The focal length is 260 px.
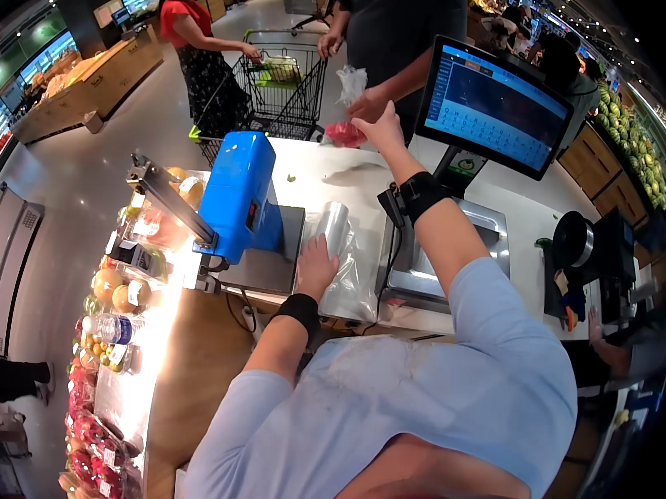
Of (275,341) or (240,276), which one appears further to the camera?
(240,276)

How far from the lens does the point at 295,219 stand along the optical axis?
0.71m

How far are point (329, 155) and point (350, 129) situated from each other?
0.14m

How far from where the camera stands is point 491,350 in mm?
217

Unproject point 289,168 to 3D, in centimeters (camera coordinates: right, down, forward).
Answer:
(-14.3, -27.5, 83.4)

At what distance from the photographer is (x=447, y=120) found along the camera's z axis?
1.536 feet

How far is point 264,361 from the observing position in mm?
349

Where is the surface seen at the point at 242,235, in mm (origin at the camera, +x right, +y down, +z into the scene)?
(-143, -22, 386)

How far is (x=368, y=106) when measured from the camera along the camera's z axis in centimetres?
64.7

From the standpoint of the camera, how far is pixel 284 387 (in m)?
0.31

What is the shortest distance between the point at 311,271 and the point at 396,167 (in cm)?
29.9

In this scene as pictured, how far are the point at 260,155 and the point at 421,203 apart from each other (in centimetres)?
29.1

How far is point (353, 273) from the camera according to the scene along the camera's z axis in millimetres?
696

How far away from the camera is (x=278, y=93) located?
146.0 cm

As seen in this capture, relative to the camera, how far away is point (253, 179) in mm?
409

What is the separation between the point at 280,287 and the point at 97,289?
1.612 ft

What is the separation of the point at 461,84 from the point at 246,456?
199.8cm

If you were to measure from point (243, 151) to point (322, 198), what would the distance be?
435 mm

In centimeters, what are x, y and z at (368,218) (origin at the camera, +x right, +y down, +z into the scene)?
(11.0, -9.4, 78.6)
